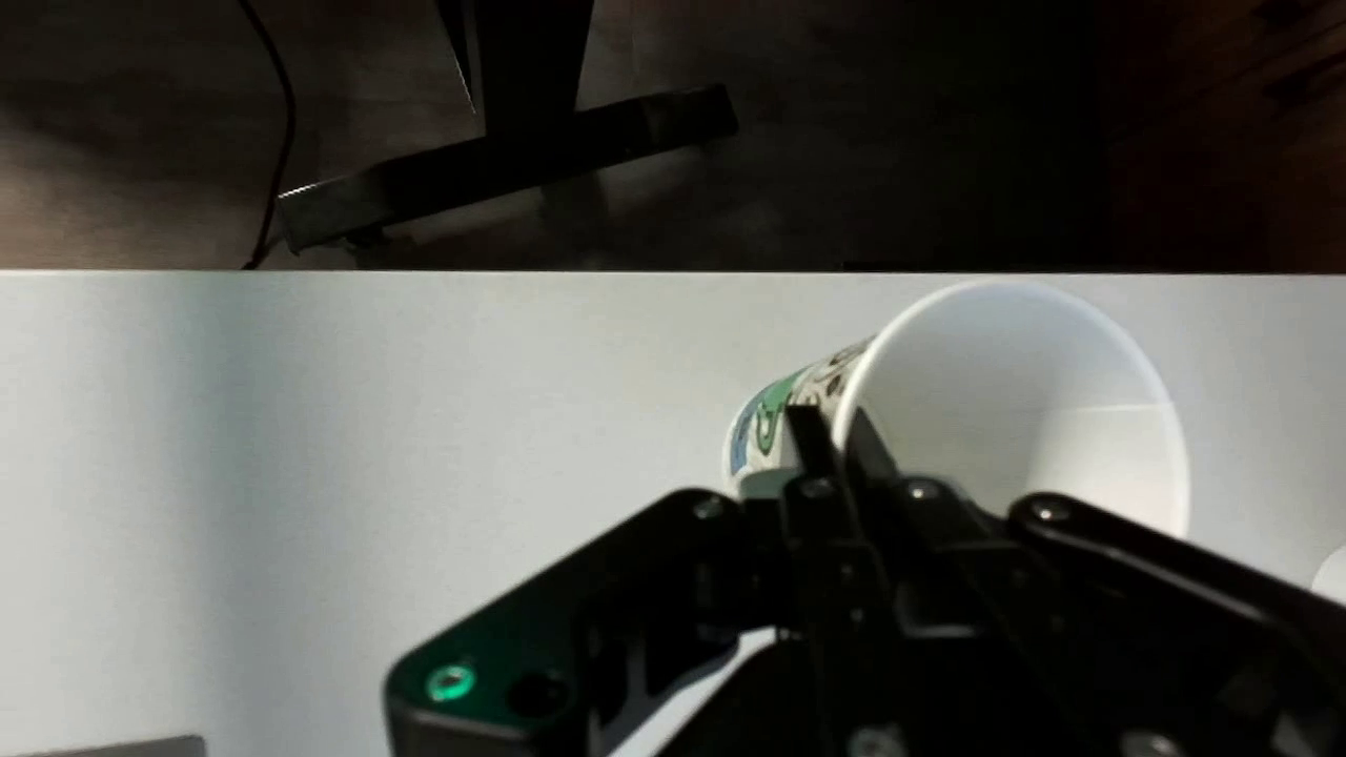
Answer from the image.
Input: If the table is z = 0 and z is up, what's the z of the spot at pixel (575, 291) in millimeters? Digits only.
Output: 0
